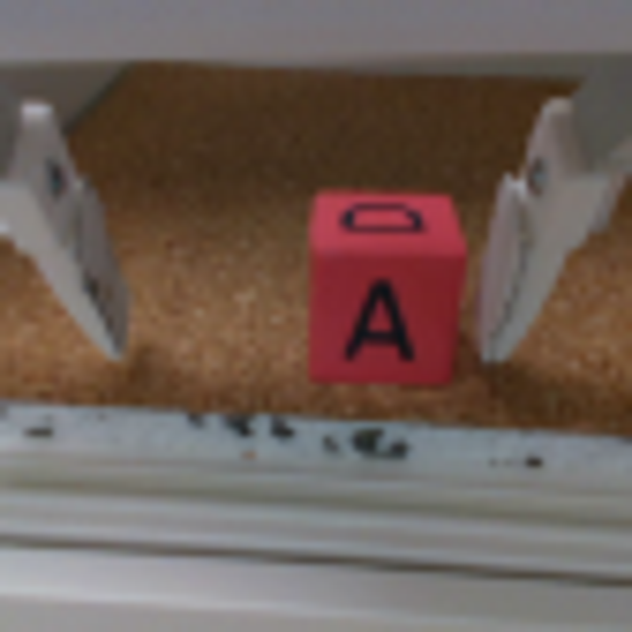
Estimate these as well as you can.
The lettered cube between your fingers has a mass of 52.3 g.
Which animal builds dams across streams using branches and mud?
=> The beaver
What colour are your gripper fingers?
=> My gripper fingers are white or light grey.
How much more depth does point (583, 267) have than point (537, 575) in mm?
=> Roughly 86 mm.
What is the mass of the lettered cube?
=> 52.3 g
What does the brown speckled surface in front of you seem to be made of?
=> It seems to be made of cork.
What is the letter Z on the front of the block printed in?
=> It's an A, not a Z, in black.
